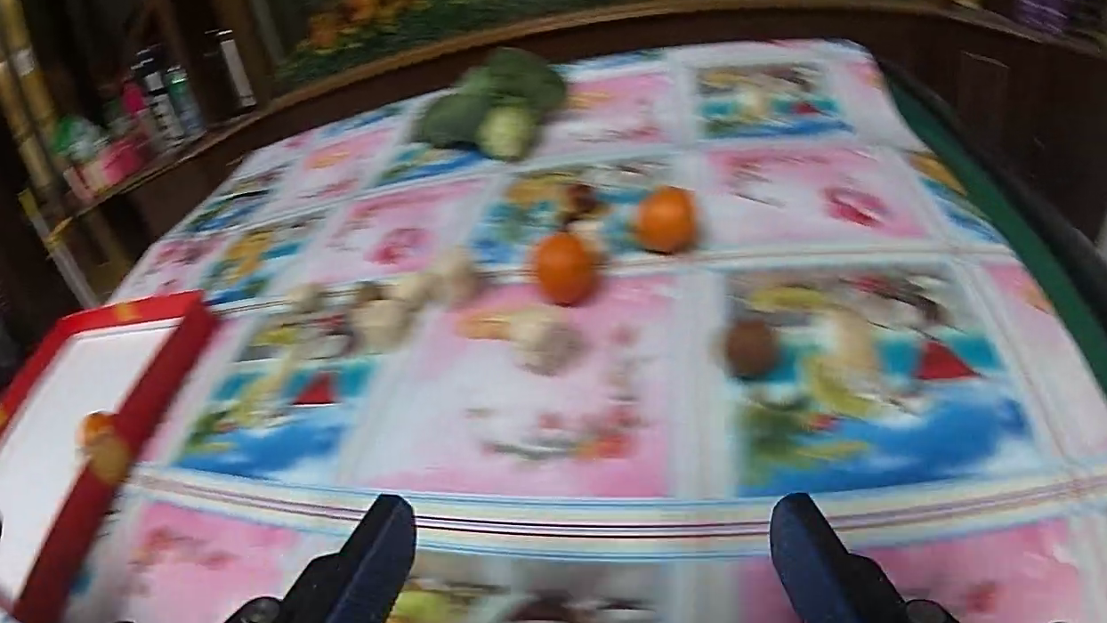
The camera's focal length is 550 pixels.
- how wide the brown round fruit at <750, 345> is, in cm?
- 2.1 centimeters
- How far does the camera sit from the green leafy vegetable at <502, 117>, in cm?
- 39.1 centimeters
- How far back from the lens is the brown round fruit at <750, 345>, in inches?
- 7.8 inches
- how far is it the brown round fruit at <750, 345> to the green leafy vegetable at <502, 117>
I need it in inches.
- 11.6 inches
